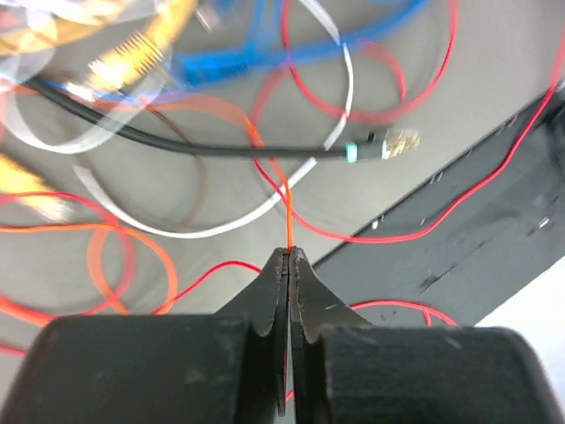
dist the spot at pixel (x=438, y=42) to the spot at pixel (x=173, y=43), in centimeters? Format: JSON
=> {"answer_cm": 14.7}
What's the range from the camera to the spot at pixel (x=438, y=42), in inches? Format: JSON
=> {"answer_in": 7.8}
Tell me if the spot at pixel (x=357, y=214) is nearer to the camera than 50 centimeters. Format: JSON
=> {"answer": true}
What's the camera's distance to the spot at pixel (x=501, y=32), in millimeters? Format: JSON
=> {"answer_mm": 204}
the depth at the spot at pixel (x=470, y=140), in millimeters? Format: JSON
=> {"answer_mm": 218}
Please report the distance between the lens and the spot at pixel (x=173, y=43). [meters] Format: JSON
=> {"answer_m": 0.169}
